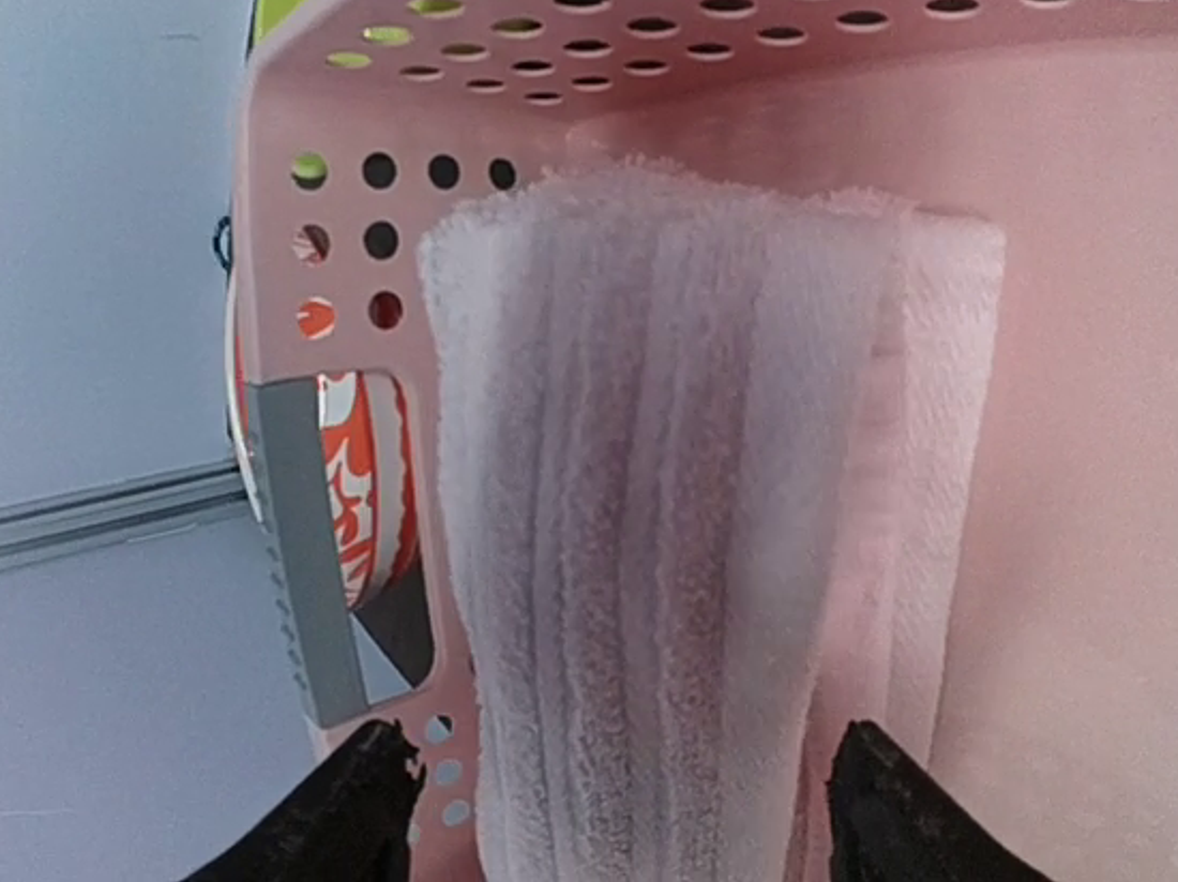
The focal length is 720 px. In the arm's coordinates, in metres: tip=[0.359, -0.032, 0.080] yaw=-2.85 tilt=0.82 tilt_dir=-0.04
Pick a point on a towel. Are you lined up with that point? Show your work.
Towel: pixel (692, 403)
Spot straight below the gripper: (660, 738)
Gap right in the image ≈ 0.001 m
Gap up in the image ≈ 0.052 m
Image right, in the arm's axes = (cos(yaw), sin(yaw)) = (cos(-2.85), sin(-2.85)) = (-0.958, -0.287)
Image up, in the arm's axes = (-sin(yaw), cos(yaw)) = (0.287, -0.958)
Move = gap right × image right + gap up × image up = 0.001 × (-0.958, -0.287) + 0.052 × (0.287, -0.958) = (0.014, -0.050) m
Target = tip + move = (0.359, -0.032) + (0.014, -0.050) = (0.373, -0.082) m
Length of the move = √(0.014² + (-0.050)²) = 0.052 m
Lined up (within 0.02 m)? 0.052 ≥ 0.02, so no
